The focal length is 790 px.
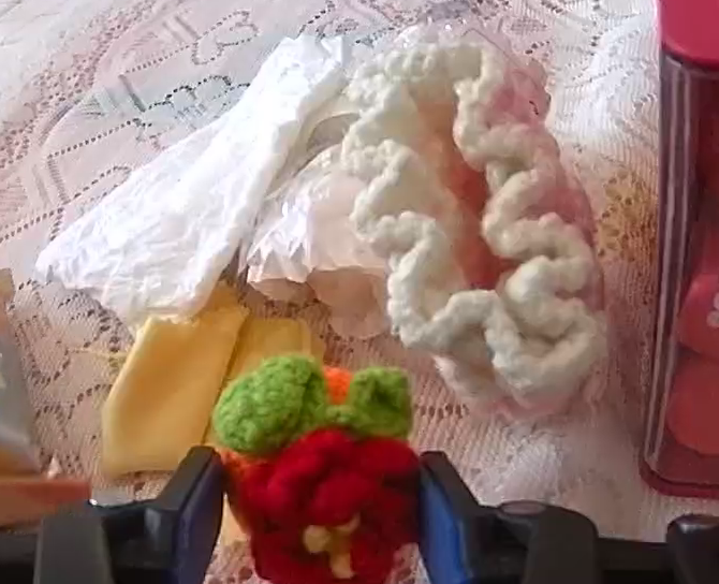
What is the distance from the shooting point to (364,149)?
0.164m

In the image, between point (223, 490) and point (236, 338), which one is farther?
point (236, 338)

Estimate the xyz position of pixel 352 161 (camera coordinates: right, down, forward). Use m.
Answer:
(-0.001, -0.027, 0.165)

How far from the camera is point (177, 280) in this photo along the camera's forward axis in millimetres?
225

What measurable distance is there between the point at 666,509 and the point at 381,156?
0.108 metres

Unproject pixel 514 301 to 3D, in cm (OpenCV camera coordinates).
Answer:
(2.8, 0.2, 14.3)

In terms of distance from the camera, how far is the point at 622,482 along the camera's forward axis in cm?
18.8

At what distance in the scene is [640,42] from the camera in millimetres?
317

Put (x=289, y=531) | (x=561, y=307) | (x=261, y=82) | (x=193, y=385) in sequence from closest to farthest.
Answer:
(x=289, y=531) → (x=561, y=307) → (x=193, y=385) → (x=261, y=82)

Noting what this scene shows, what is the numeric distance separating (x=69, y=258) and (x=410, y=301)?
0.160 metres

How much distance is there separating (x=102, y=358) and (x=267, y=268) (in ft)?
0.264

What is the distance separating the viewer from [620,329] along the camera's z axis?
22.1 cm

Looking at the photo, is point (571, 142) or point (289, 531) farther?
point (571, 142)

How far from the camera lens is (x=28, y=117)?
0.404 m

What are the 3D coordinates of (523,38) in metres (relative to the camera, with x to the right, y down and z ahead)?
(0.074, -0.113, 0.346)

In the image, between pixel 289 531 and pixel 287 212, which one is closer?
pixel 289 531

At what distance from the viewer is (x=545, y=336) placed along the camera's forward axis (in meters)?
0.147

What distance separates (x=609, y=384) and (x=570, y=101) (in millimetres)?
138

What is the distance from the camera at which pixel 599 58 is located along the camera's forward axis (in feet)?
1.045

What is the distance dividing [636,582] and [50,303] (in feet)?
0.824

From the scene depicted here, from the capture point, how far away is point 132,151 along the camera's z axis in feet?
1.167

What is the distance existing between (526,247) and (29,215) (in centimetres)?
26.0

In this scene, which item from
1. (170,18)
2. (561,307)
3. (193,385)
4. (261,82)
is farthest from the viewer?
(170,18)
